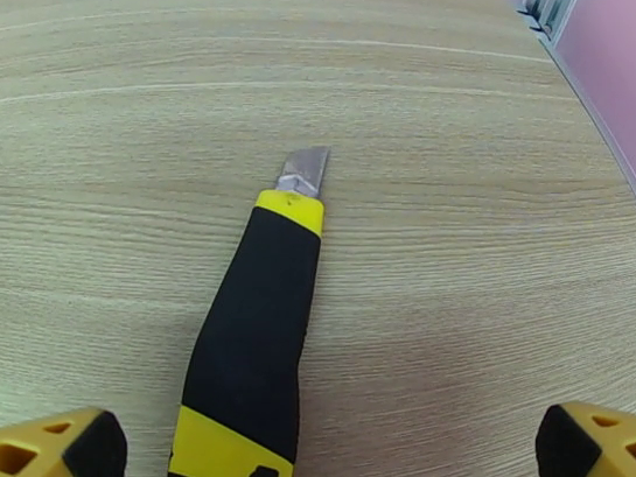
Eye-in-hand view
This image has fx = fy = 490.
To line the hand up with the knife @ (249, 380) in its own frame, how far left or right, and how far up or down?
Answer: left: 0.026 m, down: 0.033 m
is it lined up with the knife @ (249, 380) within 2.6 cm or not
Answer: no
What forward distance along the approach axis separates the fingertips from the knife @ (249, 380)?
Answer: approximately 0.047 m
